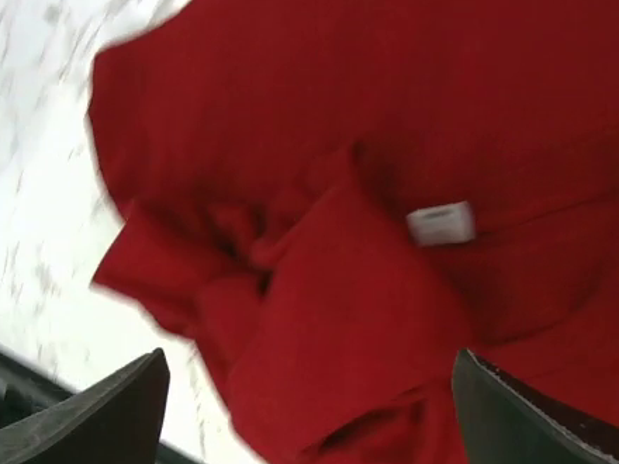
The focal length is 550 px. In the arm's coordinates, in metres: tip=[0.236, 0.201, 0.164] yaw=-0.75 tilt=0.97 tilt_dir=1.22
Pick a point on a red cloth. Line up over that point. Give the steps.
Red cloth: pixel (576, 94)
Where the gripper would land: (414, 339)
Gap right in the picture: about 0.056 m
Gap up in the picture: about 0.107 m
Picture right, in the arm's axes = (cos(yaw), sin(yaw)) = (cos(-0.75), sin(-0.75)) = (0.732, -0.682)
Picture up, in the arm's axes = (-sin(yaw), cos(yaw)) = (0.682, 0.732)
Move = gap right * picture right + gap up * picture up = 0.056 * (0.732, -0.682) + 0.107 * (0.682, 0.732) = (0.114, 0.040) m
Goal = tip + move = (0.236, 0.201) + (0.114, 0.040) = (0.350, 0.241) m
Length of the move = sqrt(0.114^2 + 0.040^2) = 0.121 m
Lined up to begin with (within 0.02 m)? 0.121 >= 0.02, so no
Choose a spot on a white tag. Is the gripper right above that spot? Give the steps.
White tag: pixel (438, 225)
Where the gripper would land: (414, 339)
Gap right in the picture: about -0.005 m, ignoring height (the point only appears right of the landing spot because of the viewpoint)
Gap up in the picture: about 0.051 m
Picture right, in the arm's axes = (cos(yaw), sin(yaw)) = (cos(-0.75), sin(-0.75)) = (0.732, -0.682)
Picture up, in the arm's axes = (-sin(yaw), cos(yaw)) = (0.682, 0.732)
Move = gap right * picture right + gap up * picture up = -0.005 * (0.732, -0.682) + 0.051 * (0.682, 0.732) = (0.031, 0.041) m
Goal = tip + move = (0.236, 0.201) + (0.031, 0.041) = (0.267, 0.242) m
Length of the move = sqrt(0.031^2 + 0.041^2) = 0.051 m
Lined up (within 0.02 m)? 0.051 >= 0.02, so no
